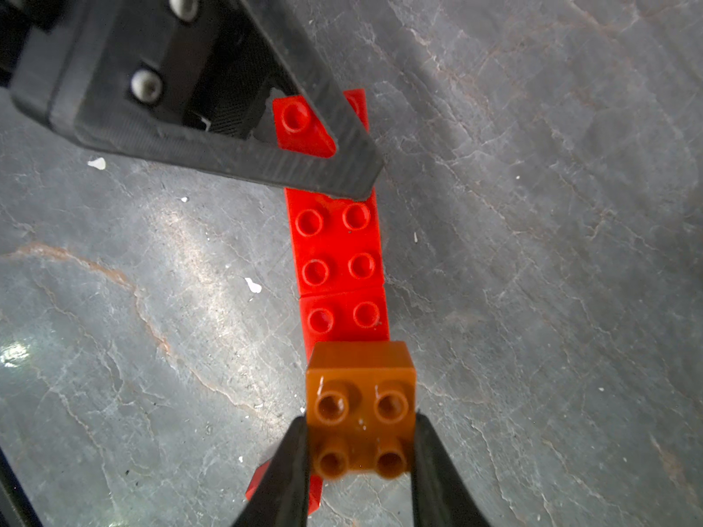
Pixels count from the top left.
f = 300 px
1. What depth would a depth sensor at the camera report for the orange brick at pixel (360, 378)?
0.084 metres.
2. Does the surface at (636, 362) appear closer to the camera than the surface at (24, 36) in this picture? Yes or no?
No.
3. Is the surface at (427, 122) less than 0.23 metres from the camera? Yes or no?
Yes.
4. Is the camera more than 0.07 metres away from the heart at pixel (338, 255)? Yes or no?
Yes.
